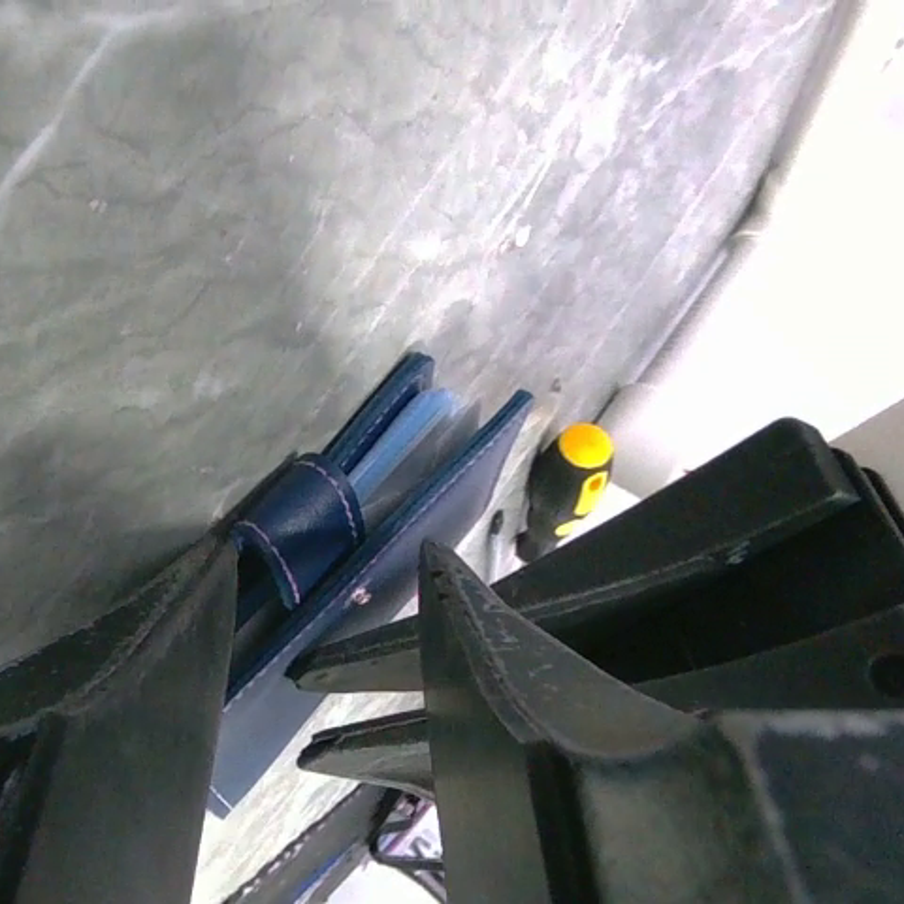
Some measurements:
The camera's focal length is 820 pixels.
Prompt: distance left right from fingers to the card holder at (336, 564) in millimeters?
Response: right: 1 mm

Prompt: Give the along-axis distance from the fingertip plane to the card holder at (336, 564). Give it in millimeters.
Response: ~9 mm

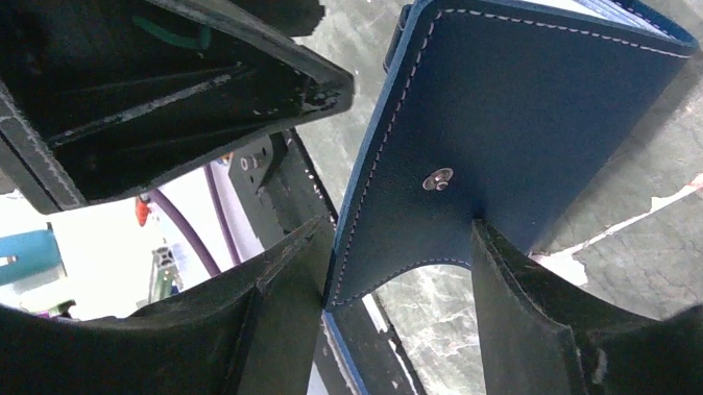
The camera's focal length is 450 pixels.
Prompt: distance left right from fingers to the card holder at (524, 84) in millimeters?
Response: right: 29 mm

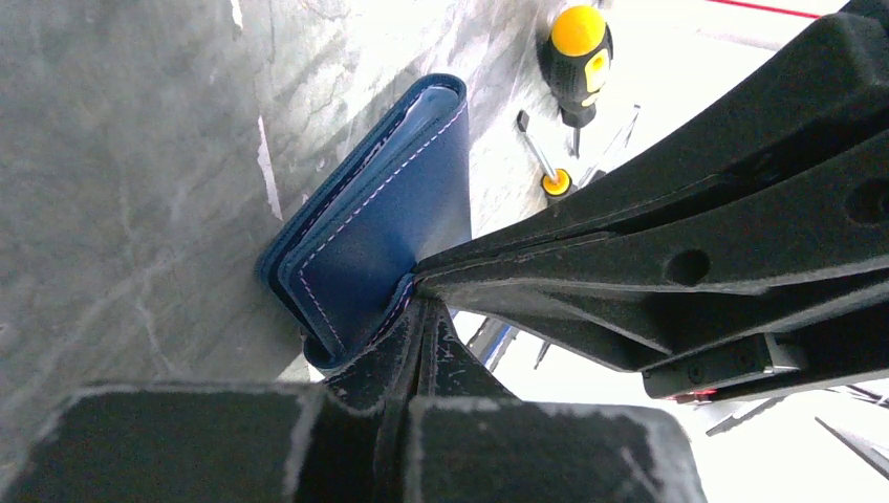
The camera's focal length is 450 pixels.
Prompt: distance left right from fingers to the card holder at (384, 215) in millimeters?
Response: left: 9 mm

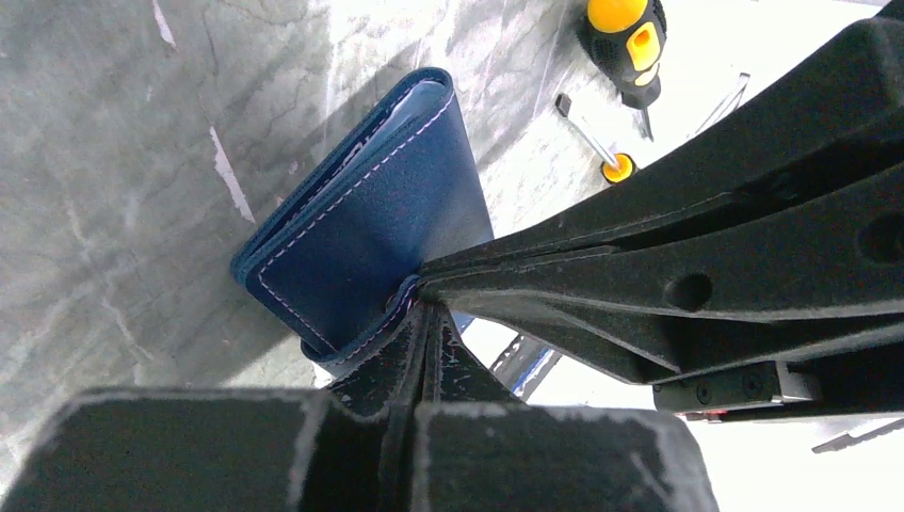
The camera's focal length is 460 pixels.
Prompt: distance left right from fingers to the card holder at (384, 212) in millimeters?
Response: left: 11 mm

